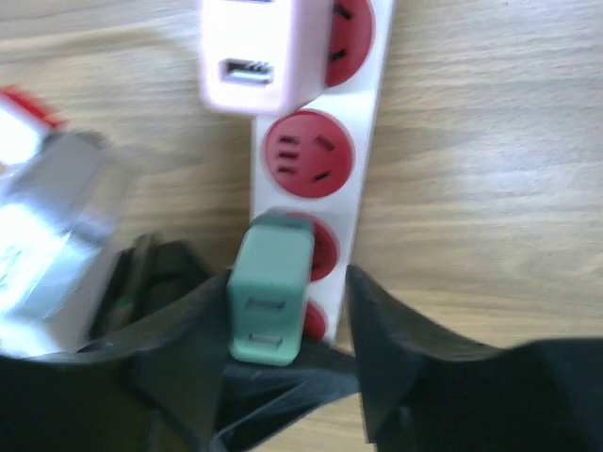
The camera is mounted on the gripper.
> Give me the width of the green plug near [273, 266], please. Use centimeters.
around 2.5 centimeters
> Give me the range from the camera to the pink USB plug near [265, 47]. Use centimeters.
around 8.9 centimeters
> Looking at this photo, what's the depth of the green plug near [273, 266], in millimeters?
around 128 millimeters
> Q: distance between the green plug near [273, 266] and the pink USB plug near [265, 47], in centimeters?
around 6.9 centimeters
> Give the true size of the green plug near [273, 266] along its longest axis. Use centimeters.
around 5.9 centimeters
